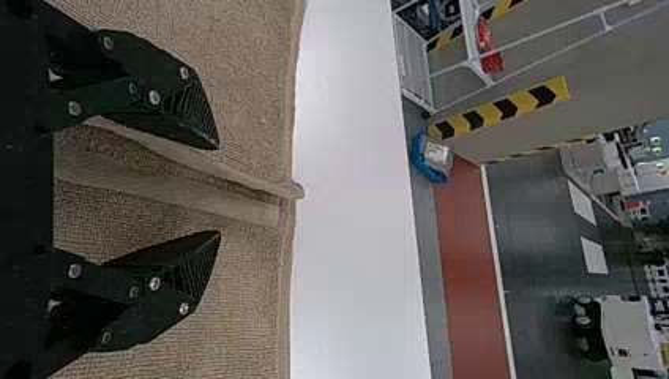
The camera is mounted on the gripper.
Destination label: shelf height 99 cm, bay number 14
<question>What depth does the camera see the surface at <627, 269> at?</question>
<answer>approximately 29.5 ft</answer>
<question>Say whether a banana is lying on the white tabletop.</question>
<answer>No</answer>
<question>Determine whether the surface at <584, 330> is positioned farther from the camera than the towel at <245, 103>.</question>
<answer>yes</answer>
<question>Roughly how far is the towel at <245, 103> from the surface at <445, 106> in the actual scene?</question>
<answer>approximately 6.9 ft</answer>
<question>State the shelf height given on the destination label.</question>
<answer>99 cm</answer>
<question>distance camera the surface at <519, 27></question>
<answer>approximately 6.5 ft</answer>
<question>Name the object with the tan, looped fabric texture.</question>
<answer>It is a beige towel.</answer>
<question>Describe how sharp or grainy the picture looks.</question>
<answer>Slightly soft and low-resolution</answer>
